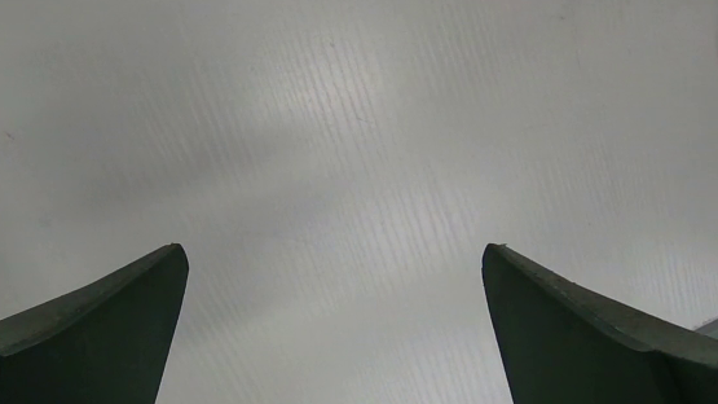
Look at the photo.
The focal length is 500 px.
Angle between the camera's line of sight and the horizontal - 72°
